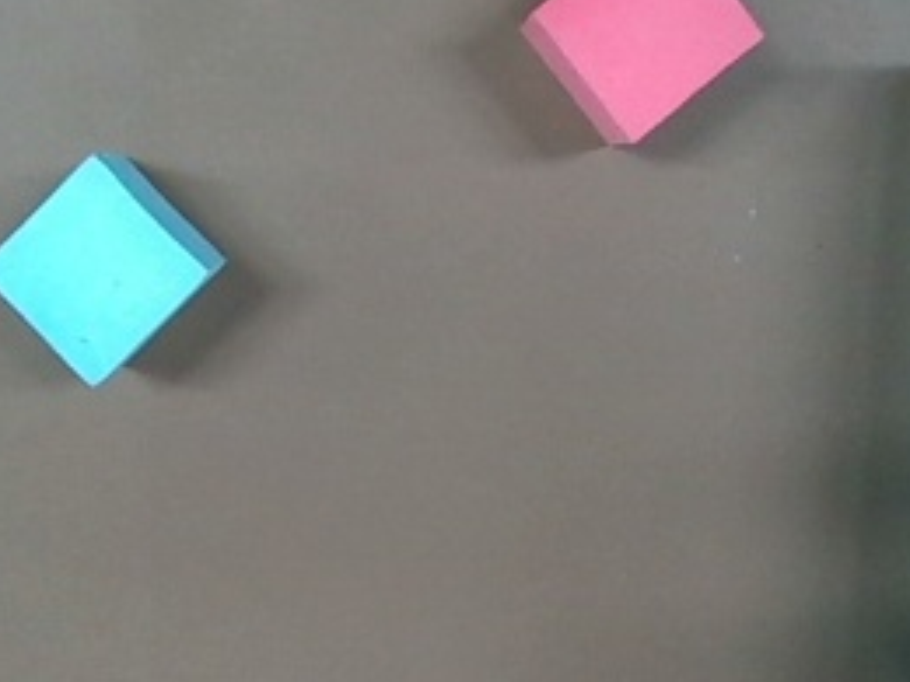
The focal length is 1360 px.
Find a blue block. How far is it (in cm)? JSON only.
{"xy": [106, 260], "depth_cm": 49.3}
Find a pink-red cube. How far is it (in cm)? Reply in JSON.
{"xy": [645, 26], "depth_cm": 47.7}
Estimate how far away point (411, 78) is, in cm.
53.8
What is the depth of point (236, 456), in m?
0.564
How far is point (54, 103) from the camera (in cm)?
53.8
